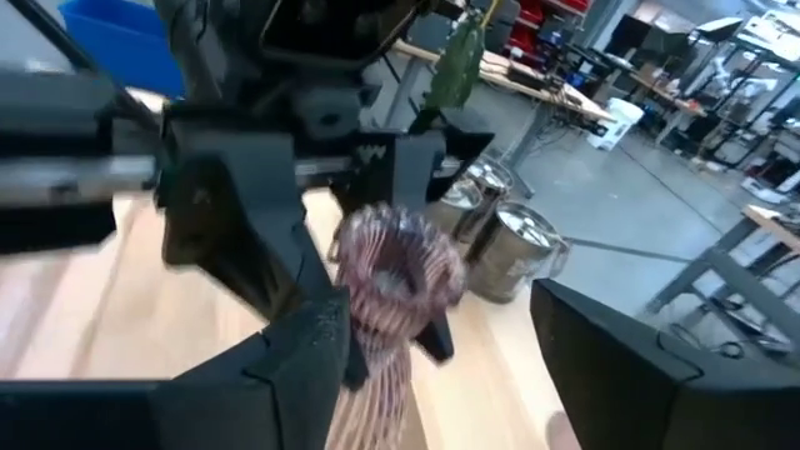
Do I correct left or right to get aligned with the pink cup at pixel x=394, y=281? Answer: Left
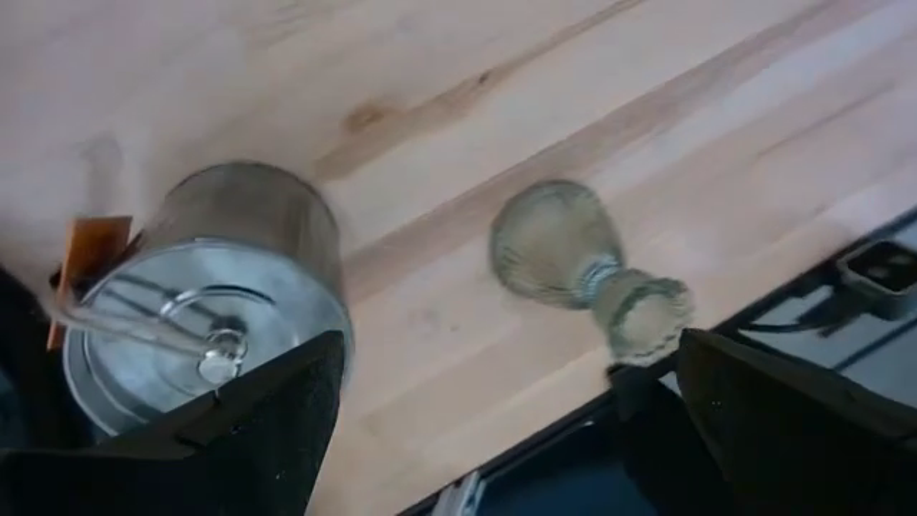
Do I correct left or right to get aligned with the squat silvery holder at pixel x=217, y=307? Answer: Left
